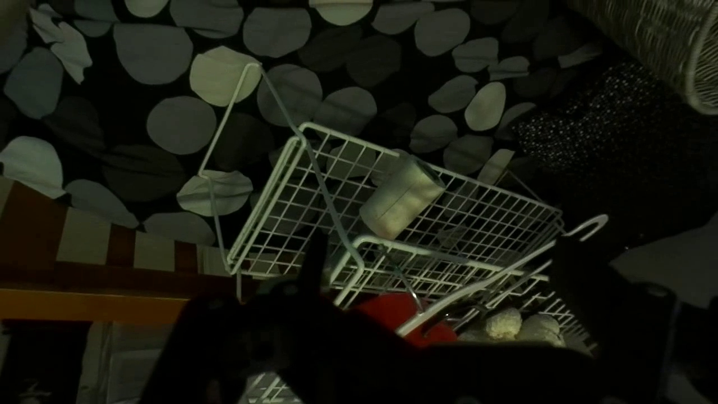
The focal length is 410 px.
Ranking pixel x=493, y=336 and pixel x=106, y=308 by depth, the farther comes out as pixel x=106, y=308.
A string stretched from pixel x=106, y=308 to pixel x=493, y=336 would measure 21.0 inches.
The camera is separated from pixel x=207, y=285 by 26.9 inches.
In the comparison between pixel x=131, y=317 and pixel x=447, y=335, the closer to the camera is pixel x=447, y=335.
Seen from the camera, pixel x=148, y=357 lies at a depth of 68.6 inches.
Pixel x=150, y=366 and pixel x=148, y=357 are 2.0 inches apart.
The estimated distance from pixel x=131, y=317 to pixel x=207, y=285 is 4.6 inches.
